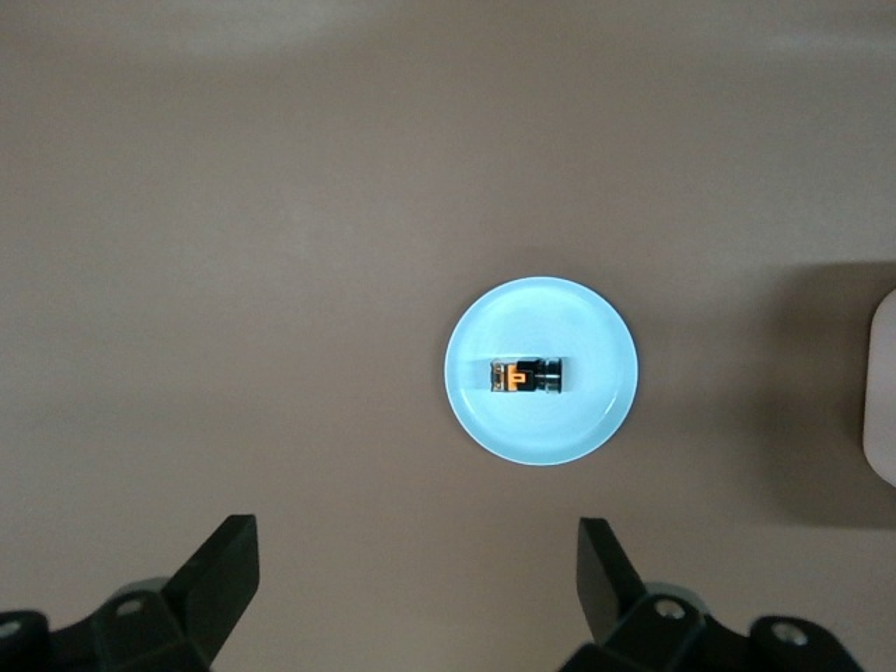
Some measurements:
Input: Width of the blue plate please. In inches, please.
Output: About 7.3 inches, judging by the image.
